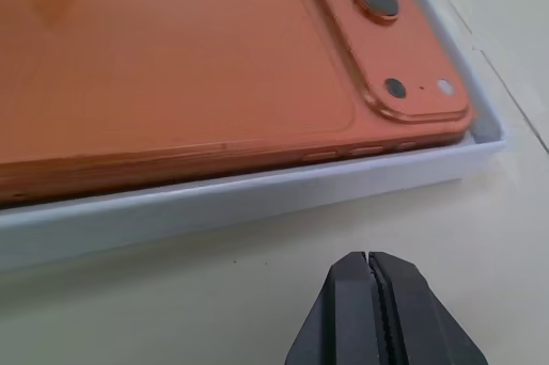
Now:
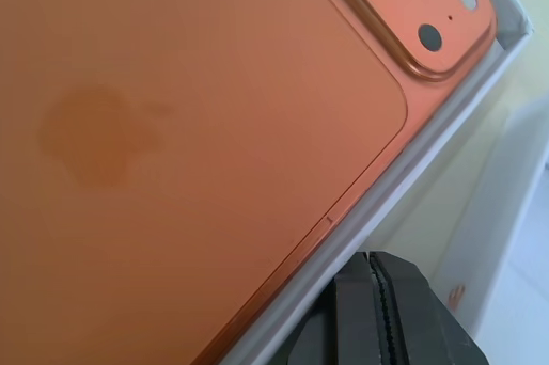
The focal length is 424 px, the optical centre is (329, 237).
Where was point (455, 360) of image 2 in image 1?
on the gripper
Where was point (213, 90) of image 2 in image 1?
out of view
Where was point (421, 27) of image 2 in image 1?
moved
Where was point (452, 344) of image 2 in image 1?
on the gripper
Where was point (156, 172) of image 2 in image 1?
out of view
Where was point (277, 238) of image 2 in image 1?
out of view
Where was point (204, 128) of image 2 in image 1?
out of view
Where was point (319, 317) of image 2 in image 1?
on the gripper
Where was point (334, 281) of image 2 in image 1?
on the gripper
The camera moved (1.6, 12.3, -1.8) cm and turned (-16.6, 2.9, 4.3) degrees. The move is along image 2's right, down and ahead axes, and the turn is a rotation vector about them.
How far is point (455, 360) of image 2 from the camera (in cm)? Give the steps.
Match in image 1: it moves with the camera, so can't triangulate
Depth by eye ~ 6.1 cm
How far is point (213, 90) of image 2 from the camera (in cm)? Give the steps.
Match in image 1: out of view, so can't triangulate
Depth by eye ~ 7.5 cm
